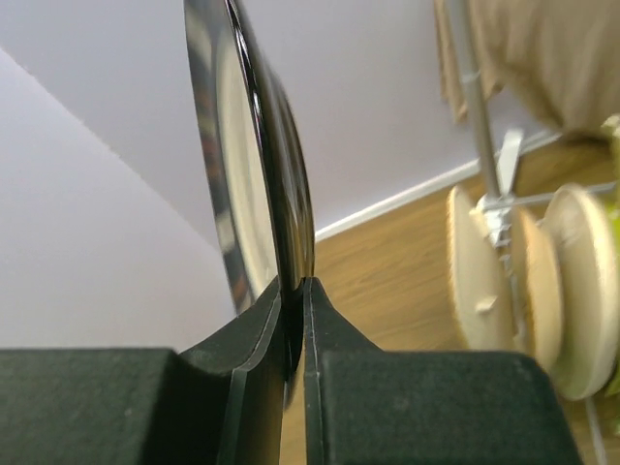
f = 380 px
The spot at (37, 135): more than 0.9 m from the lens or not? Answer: No.
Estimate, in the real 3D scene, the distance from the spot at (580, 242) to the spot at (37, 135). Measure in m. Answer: 0.667
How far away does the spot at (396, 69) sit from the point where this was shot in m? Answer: 0.611
